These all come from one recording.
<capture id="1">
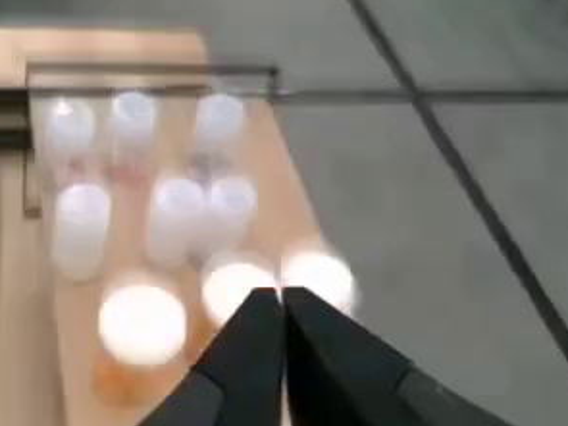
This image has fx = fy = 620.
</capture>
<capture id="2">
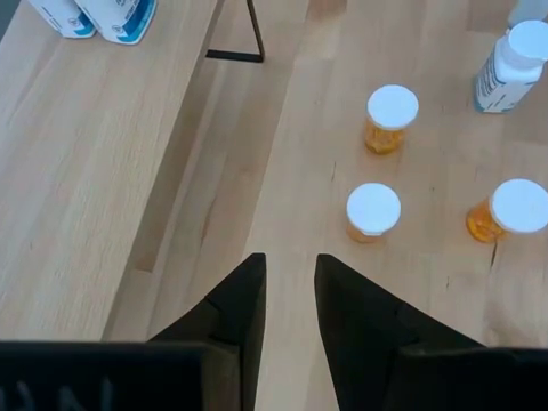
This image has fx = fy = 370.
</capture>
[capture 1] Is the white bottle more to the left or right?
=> left
